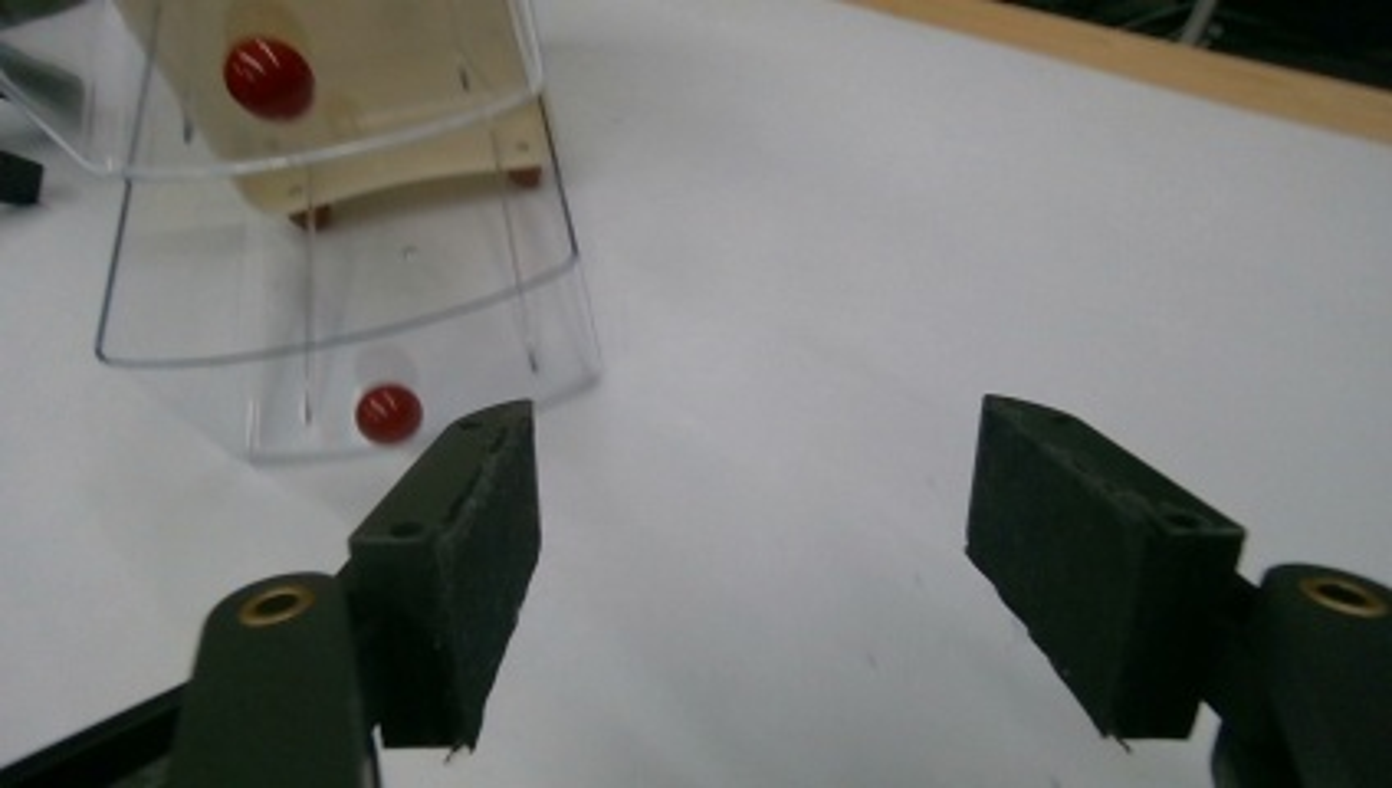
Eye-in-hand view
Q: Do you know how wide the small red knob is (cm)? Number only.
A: 1.6
